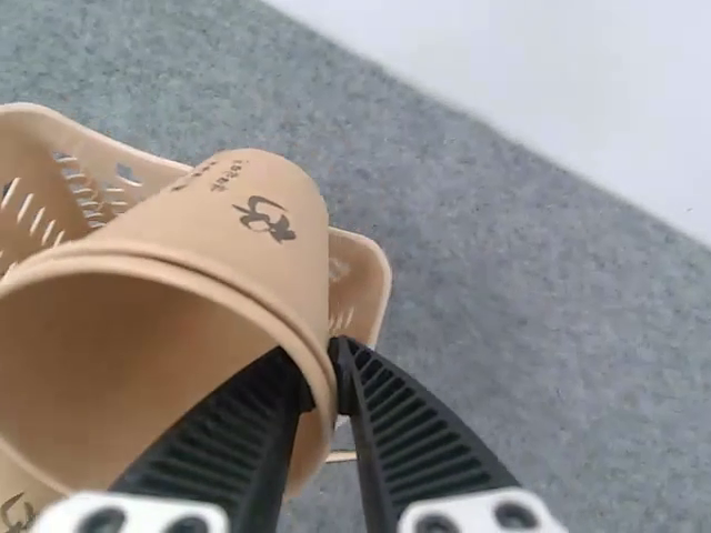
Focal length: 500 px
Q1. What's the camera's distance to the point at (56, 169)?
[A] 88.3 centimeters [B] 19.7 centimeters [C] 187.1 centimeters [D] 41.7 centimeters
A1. B

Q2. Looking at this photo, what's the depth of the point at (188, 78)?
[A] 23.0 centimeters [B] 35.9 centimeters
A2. B

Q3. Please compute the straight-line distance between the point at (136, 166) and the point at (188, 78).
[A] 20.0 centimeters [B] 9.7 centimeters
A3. A

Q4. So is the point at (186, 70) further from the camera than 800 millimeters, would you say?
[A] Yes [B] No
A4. B

